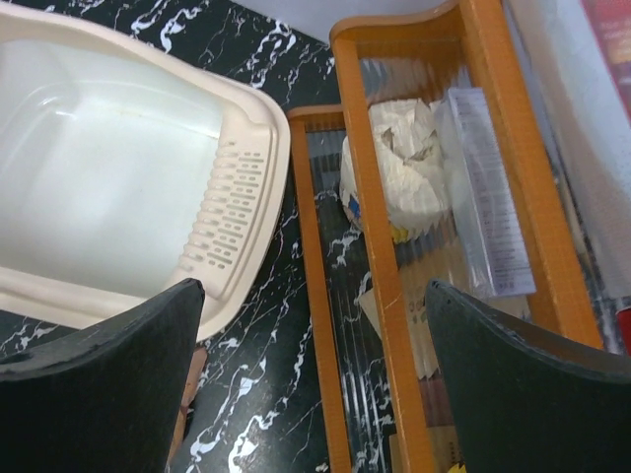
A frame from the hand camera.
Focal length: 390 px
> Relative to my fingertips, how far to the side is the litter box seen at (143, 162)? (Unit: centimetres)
left by 21.2
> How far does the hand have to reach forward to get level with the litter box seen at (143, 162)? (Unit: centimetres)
29.5
